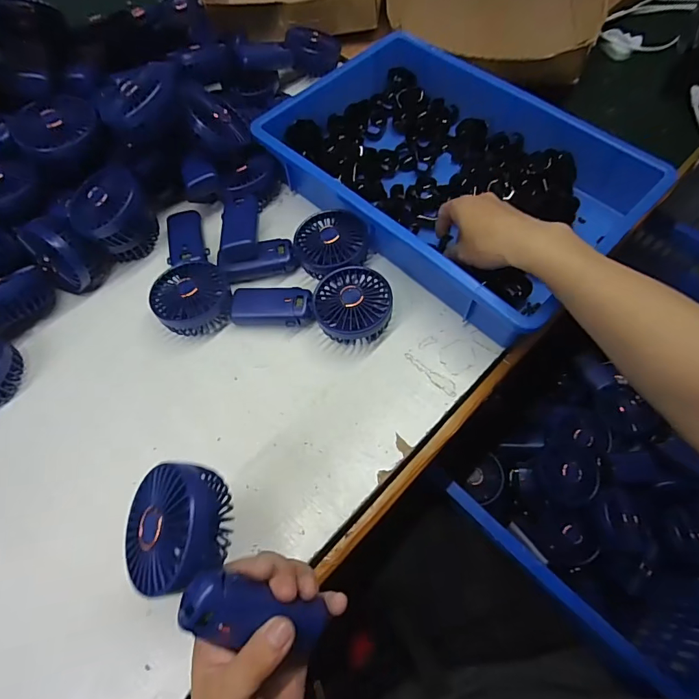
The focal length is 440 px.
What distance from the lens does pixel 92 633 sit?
0.39 metres

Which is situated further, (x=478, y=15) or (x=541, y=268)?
(x=478, y=15)

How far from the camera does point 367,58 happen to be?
0.62m

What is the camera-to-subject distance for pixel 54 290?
55.1cm

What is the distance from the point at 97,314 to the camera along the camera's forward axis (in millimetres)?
545

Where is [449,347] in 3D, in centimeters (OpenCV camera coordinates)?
(11.3, -0.3, 49.8)

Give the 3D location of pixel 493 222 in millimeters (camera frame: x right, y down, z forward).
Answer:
(137, -121, 420)

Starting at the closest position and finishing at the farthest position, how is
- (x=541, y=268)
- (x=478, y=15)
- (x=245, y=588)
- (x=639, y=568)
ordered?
1. (x=245, y=588)
2. (x=541, y=268)
3. (x=639, y=568)
4. (x=478, y=15)

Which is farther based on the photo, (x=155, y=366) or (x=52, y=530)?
(x=155, y=366)

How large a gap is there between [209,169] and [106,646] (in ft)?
1.69

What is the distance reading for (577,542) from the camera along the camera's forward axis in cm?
62.6

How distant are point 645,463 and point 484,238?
1.709 feet

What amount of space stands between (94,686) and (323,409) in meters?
0.31

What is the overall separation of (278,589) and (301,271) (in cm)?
36.4

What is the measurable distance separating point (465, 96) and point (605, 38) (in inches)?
14.86

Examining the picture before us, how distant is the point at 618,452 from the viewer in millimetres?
728

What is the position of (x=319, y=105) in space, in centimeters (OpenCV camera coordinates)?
(-4.1, -33.5, 60.4)

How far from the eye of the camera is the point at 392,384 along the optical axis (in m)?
0.48

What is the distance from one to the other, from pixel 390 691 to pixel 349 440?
0.29 m

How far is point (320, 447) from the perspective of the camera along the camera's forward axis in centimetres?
45.0

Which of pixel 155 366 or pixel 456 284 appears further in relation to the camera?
pixel 155 366

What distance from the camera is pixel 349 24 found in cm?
73.2

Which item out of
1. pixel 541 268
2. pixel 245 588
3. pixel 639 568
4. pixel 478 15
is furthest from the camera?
pixel 478 15
